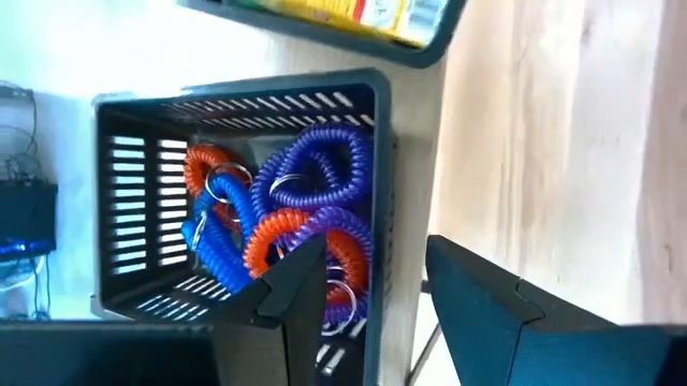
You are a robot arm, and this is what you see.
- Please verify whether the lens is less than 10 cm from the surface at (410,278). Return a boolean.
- false
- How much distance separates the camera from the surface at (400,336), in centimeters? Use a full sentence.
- The camera is separated from the surface at (400,336) by 16.1 cm.
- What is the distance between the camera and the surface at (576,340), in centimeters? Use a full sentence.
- The z-distance from the camera to the surface at (576,340) is 4.7 cm.
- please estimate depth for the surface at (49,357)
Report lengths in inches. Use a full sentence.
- The surface at (49,357) appears at a camera distance of 1.4 in.
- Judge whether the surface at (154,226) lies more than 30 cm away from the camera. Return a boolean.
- false
